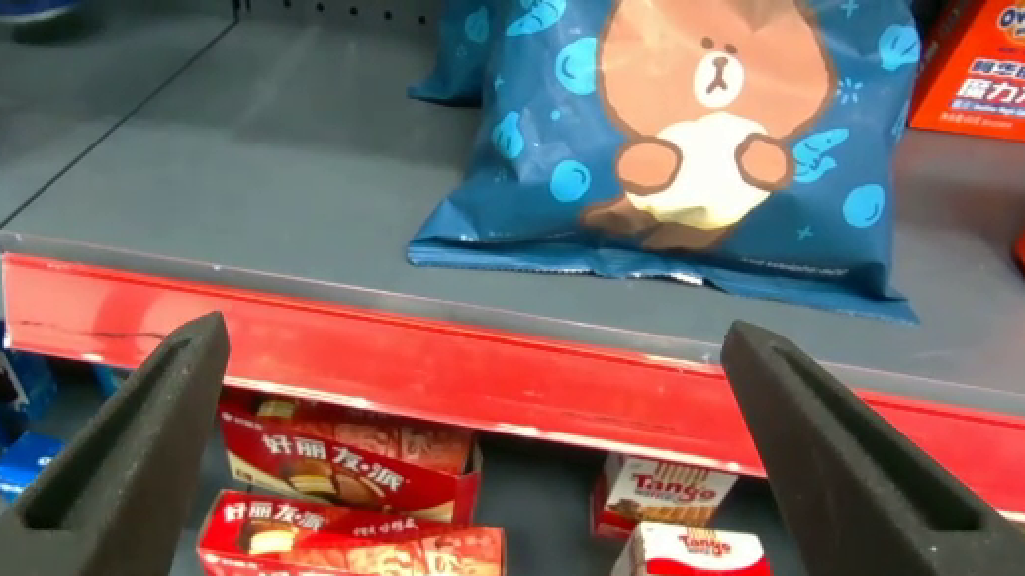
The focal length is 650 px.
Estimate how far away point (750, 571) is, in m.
0.505
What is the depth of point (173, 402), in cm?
9.4
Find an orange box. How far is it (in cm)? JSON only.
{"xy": [994, 90], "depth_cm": 40.1}
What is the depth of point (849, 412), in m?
0.093
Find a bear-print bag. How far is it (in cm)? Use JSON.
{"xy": [689, 137], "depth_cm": 24.5}
